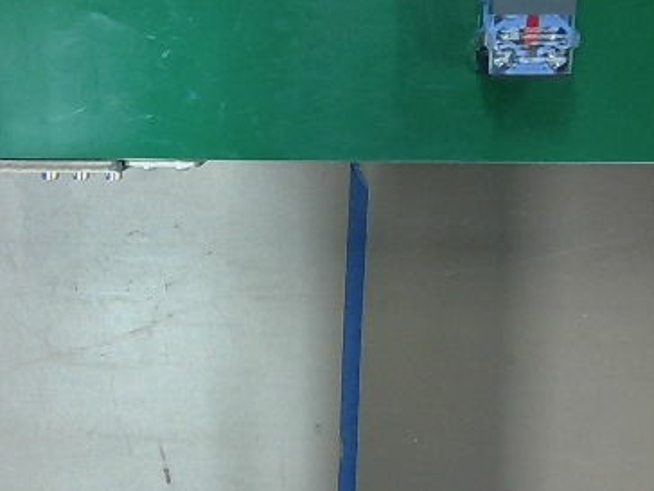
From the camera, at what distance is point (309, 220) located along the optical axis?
452mm

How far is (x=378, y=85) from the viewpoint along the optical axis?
36.9 cm

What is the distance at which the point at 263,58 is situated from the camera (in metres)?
0.366

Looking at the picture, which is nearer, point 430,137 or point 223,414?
point 430,137

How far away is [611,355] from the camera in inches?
18.58

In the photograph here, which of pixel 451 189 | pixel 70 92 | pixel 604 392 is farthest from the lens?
pixel 604 392

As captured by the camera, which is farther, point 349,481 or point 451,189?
point 349,481

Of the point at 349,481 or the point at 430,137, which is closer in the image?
the point at 430,137

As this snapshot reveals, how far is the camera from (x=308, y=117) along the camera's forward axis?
37.2cm

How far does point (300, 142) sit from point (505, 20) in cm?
10.2

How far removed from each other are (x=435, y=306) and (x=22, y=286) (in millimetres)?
228

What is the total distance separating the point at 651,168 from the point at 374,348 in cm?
17.7

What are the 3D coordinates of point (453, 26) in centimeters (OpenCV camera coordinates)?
(5.5, -9.5, 36.4)

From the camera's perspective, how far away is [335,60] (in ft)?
1.203

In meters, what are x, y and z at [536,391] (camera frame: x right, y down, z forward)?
(0.118, 0.082, 0.477)

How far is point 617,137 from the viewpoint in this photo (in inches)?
14.79

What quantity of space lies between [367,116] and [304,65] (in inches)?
1.39

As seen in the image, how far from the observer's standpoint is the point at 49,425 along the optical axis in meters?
0.481

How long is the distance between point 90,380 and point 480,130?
0.850ft

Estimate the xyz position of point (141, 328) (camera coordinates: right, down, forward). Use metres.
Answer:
(-0.103, 0.046, 0.467)

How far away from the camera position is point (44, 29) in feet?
1.189

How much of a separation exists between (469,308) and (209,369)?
14.9 cm

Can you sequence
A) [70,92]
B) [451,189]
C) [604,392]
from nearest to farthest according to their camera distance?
[70,92] < [451,189] < [604,392]
